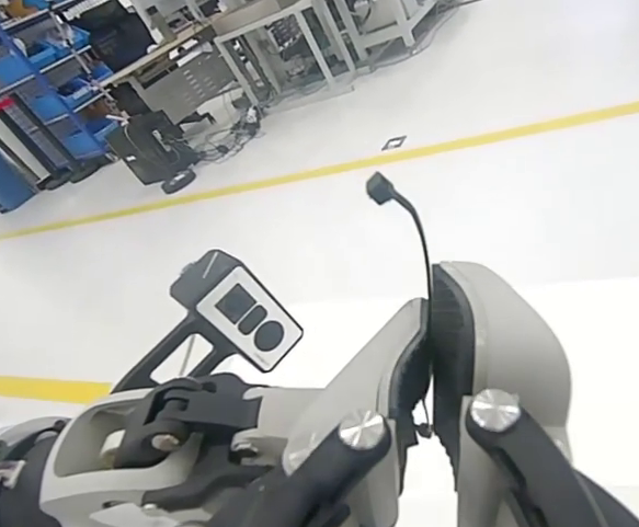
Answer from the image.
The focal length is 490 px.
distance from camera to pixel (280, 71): 432 cm
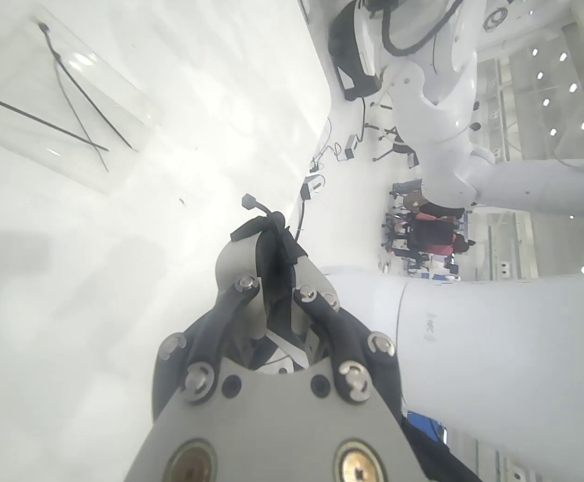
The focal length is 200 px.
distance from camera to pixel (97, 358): 20 cm
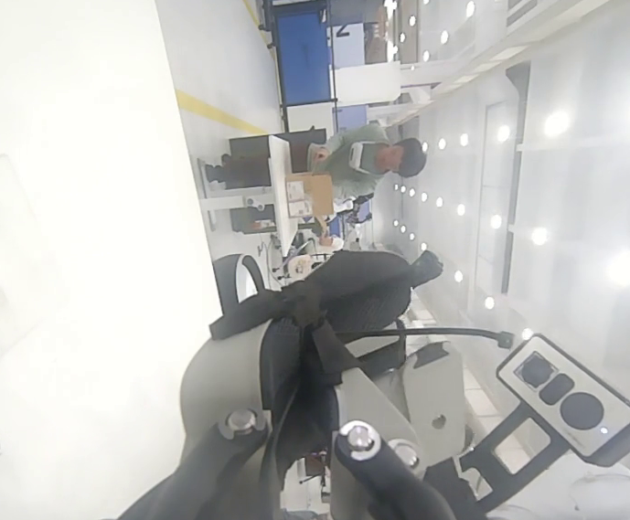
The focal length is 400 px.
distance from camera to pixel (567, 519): 44 cm
